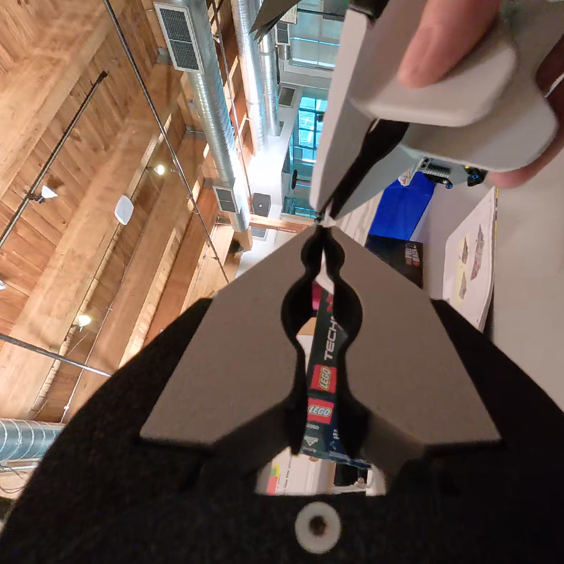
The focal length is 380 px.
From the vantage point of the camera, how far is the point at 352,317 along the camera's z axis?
97mm

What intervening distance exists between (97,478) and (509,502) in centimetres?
6.3

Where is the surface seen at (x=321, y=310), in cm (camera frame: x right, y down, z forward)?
(5.8, 3.8, 49.6)

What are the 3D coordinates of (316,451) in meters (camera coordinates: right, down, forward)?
(0.048, 0.205, 0.461)

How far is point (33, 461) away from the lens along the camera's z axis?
10.586 ft

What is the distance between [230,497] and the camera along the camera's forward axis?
0.185 ft

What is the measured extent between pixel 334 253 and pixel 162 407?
0.224ft

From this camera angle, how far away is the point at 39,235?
141.71 inches

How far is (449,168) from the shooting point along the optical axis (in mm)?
351

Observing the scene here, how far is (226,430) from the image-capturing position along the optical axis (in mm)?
68

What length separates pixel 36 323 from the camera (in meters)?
3.543

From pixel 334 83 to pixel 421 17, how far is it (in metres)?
0.031

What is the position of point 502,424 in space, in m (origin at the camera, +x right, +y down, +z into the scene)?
(0.040, 0.026, 0.064)

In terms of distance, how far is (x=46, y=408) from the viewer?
163.49 inches

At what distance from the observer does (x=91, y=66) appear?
3.720 m

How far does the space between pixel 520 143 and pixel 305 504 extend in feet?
0.370
